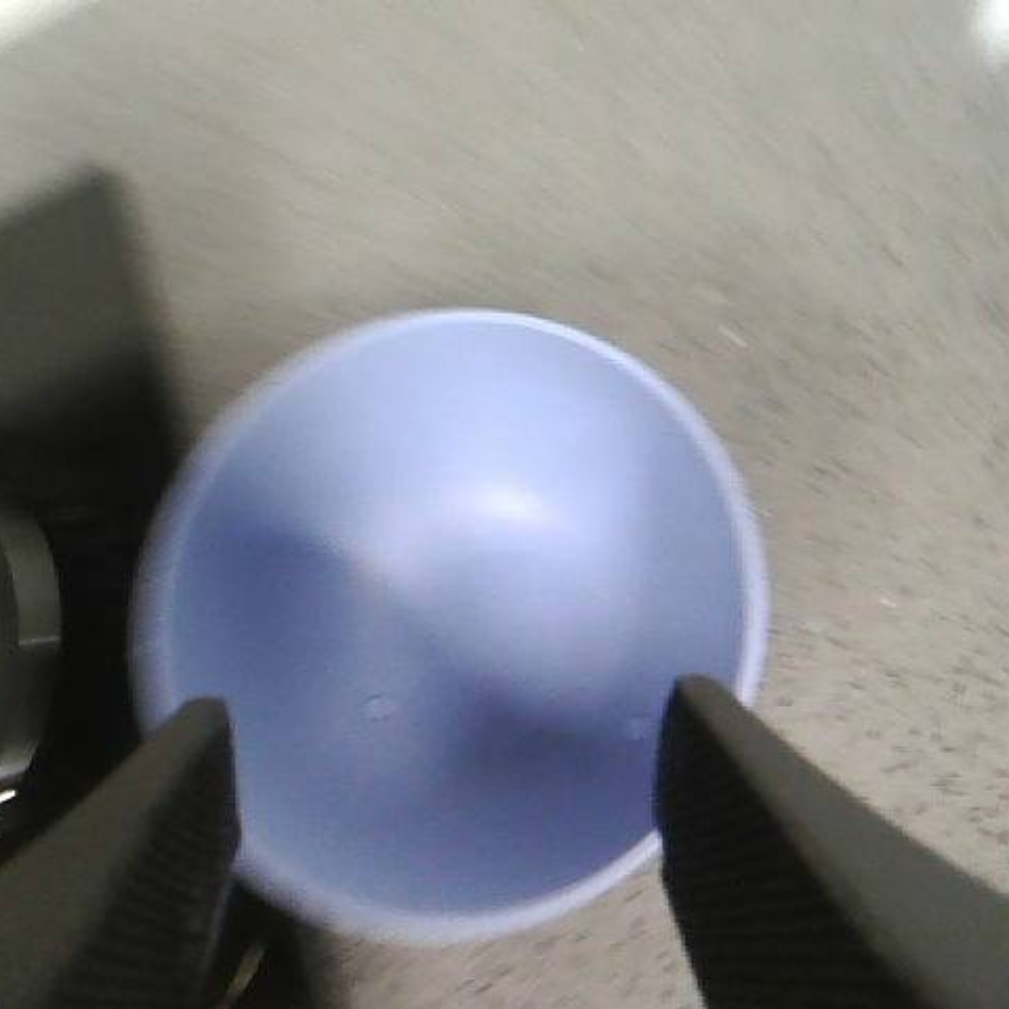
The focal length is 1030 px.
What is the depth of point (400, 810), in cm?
27.2
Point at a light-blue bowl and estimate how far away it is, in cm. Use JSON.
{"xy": [448, 556], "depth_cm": 31.1}
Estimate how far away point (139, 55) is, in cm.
45.3
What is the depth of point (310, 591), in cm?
29.3
